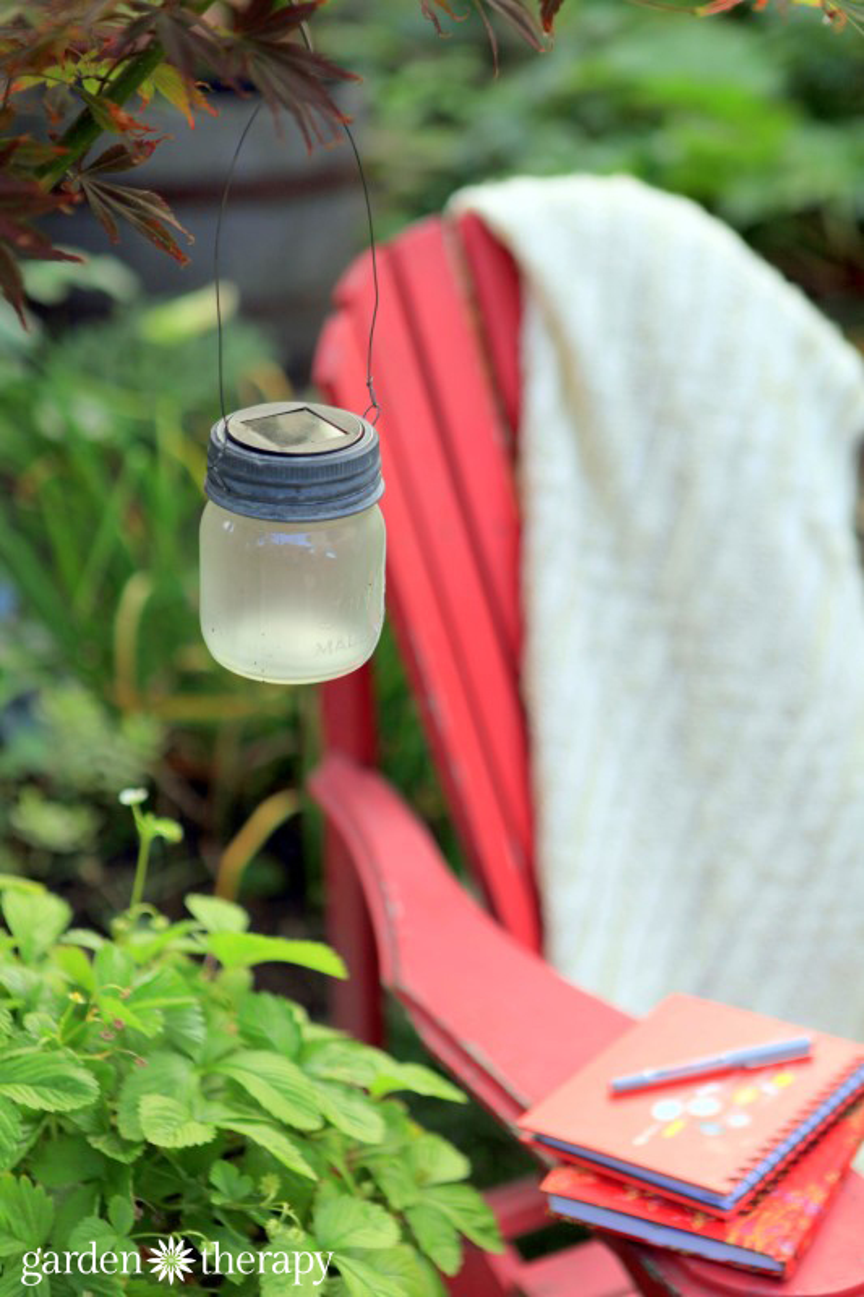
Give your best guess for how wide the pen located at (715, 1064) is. ~0.01 m
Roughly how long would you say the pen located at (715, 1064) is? ~0.12 m
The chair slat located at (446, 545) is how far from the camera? ~1.85 m
